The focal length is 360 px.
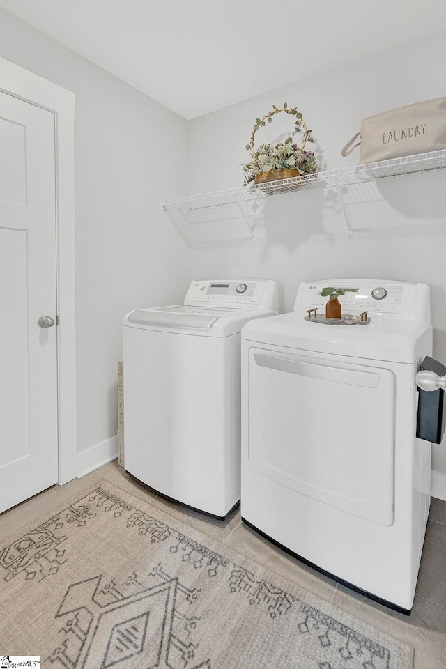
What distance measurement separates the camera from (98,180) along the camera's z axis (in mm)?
2035

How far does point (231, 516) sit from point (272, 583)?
16.2 inches

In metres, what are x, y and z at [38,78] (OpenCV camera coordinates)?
(-0.88, -1.22, 1.71)

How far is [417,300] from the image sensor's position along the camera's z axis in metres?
1.68

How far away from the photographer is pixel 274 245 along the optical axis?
2291mm

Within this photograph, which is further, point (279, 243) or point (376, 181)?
point (279, 243)

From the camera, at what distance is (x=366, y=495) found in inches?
47.3

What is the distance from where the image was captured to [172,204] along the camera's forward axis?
8.20 feet

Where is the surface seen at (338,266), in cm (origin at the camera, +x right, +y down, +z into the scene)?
(66, -39, 205)

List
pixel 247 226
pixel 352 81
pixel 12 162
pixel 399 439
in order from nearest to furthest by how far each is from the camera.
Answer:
pixel 399 439, pixel 12 162, pixel 352 81, pixel 247 226

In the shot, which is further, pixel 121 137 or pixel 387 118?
pixel 121 137

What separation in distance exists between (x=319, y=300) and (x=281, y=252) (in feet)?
1.61

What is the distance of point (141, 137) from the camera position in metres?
2.28

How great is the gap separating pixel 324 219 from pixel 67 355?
5.37ft

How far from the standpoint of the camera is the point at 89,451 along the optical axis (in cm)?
209

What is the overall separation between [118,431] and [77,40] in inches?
82.4

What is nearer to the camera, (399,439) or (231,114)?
(399,439)

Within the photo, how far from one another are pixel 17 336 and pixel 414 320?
1881 millimetres

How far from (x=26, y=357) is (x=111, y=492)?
0.83m

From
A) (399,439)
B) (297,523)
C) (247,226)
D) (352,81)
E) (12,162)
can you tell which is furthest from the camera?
(247,226)

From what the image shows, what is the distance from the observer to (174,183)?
2555 mm

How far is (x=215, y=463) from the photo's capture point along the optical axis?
1.61m

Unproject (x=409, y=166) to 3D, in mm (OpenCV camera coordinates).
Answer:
(891, -805, 1711)
